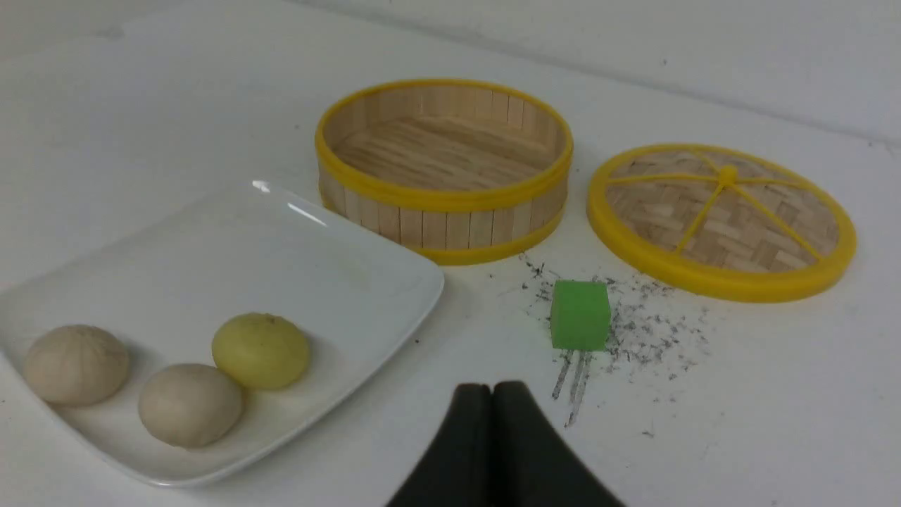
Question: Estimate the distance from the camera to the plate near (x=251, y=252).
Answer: 0.497 m

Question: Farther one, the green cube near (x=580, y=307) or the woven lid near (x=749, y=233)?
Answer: The woven lid

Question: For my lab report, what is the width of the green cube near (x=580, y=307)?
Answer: 0.038 m

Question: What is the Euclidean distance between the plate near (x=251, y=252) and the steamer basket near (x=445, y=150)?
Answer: 0.205 m

